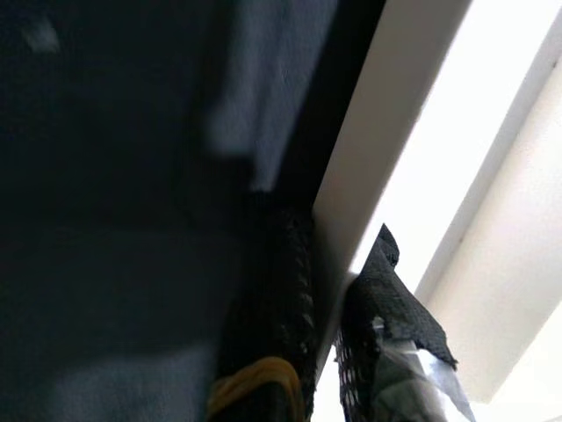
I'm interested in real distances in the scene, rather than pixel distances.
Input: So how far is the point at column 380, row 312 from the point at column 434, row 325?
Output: Approx. 1 cm
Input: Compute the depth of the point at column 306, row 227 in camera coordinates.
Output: Approx. 8 cm
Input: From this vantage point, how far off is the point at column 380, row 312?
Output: Approx. 6 cm
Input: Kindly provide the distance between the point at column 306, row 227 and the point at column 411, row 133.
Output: Approx. 3 cm
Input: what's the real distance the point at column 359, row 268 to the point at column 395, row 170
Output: Approx. 2 cm
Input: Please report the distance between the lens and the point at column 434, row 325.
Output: Approx. 6 cm
